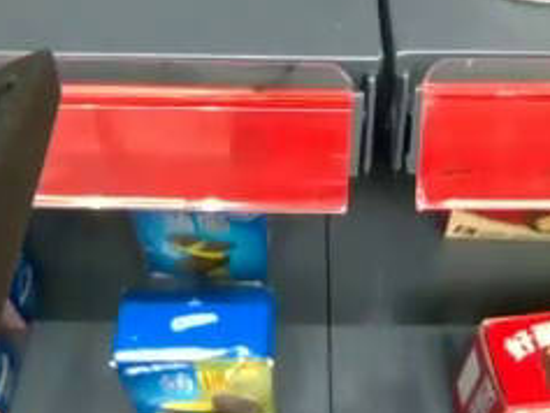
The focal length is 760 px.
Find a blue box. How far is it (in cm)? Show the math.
Position in the image: (193, 335)
Endpoints: (114, 356), (272, 356)
Size in pixels = 272 - 114 = 158 px
Real size: about 8.7 cm
Depth = focal length * real size / size in pixels = 760 * 8.7 / 158 = 41.8 cm
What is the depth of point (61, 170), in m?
0.23
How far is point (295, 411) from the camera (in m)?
0.49
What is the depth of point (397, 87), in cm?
21.7
